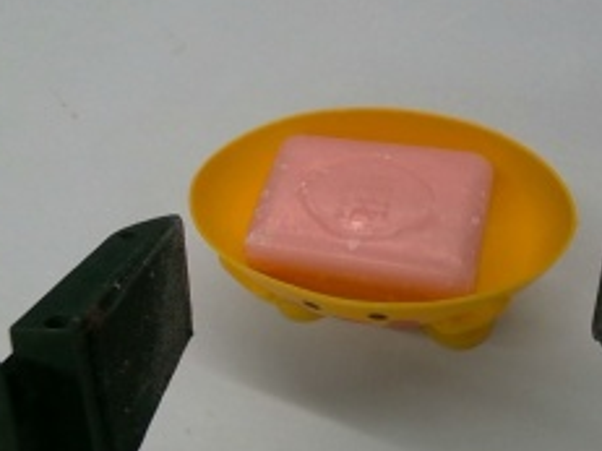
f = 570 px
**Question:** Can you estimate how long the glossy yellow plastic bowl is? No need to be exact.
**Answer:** 12 cm.

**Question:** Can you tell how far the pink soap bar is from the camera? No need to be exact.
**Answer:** 18 cm.

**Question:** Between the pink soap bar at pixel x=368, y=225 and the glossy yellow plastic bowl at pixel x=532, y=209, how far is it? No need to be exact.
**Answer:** 5 cm.

